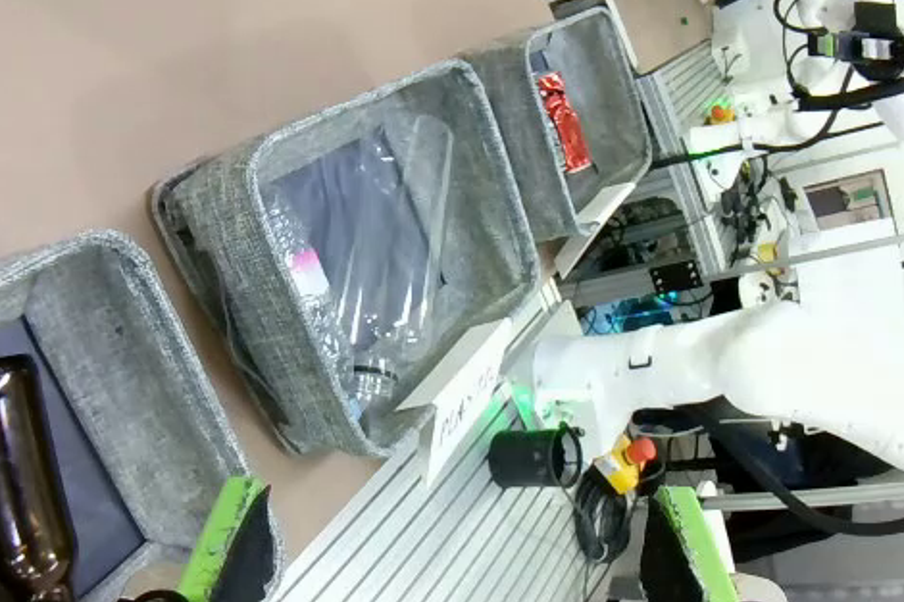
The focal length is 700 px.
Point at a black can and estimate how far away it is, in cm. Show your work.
Location: (524, 456)
Endpoints: (535, 431), (535, 485)
Span in the image = 485 - 431 = 54 px
Real span ~ 7.2 cm
Depth = focal length * real span / span in the image = 700 * 7.2 / 54 = 93.3 cm
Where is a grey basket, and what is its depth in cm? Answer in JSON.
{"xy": [208, 210], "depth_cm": 40.7}
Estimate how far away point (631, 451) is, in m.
1.078
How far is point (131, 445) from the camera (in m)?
0.385
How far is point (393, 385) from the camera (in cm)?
56.0
